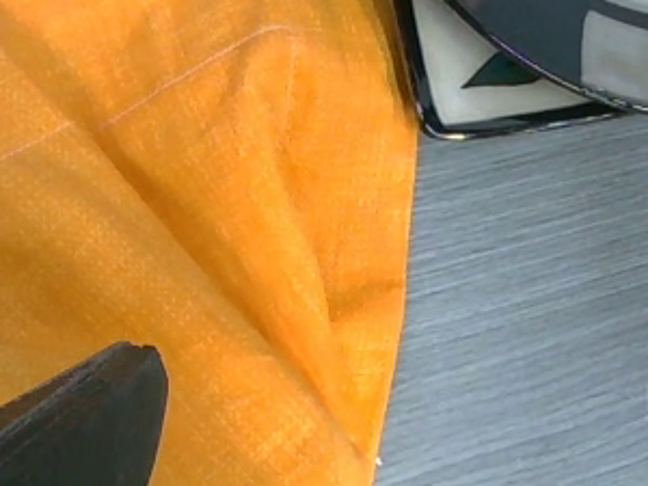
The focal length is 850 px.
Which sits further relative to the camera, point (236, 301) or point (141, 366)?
point (236, 301)

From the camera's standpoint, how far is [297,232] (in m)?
0.25

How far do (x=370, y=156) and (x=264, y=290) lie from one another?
0.06 m

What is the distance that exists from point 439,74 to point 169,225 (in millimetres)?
91

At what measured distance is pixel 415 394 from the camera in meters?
0.28

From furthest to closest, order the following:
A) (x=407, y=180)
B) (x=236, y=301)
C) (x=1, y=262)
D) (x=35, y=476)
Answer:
(x=407, y=180)
(x=236, y=301)
(x=1, y=262)
(x=35, y=476)

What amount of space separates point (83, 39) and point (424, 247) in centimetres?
12.0

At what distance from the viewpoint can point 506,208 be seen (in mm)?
278

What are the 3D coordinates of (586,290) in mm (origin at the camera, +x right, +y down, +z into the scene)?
(90, 16, 283)

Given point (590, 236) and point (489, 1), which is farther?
point (590, 236)

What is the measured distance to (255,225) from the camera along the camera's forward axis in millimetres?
243

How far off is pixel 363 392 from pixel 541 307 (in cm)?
6.7

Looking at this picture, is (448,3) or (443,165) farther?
(443,165)

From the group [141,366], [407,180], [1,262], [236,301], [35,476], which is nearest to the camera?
[35,476]

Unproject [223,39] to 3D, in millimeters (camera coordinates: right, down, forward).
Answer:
(-28, -57, 244)

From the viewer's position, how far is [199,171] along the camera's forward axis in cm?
24.3

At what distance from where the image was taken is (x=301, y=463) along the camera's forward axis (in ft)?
0.74

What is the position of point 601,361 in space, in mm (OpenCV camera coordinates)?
(96, 41, 285)

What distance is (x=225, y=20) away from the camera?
0.25 m

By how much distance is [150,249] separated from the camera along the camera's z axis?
22.8 cm

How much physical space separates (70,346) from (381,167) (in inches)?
4.19

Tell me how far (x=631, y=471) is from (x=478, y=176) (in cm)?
12.0

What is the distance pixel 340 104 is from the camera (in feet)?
0.83
